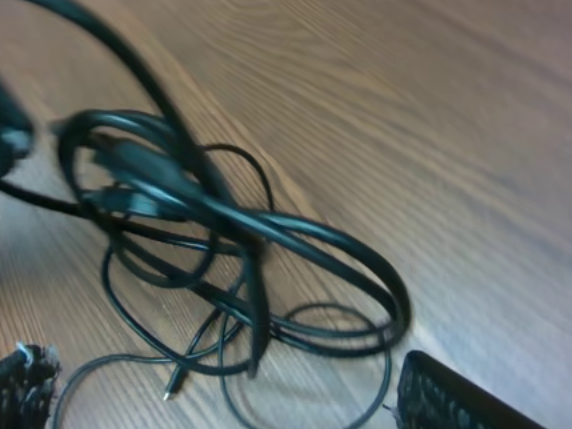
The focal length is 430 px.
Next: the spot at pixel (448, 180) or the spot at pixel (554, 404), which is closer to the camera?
spot at pixel (554, 404)
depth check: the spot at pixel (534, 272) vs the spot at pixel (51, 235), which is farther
spot at pixel (51, 235)
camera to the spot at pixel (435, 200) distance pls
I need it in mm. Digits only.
356
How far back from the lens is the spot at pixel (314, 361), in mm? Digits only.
330
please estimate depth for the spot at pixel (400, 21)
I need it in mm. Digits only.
434
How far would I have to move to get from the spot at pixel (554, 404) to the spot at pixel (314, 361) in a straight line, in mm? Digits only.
149
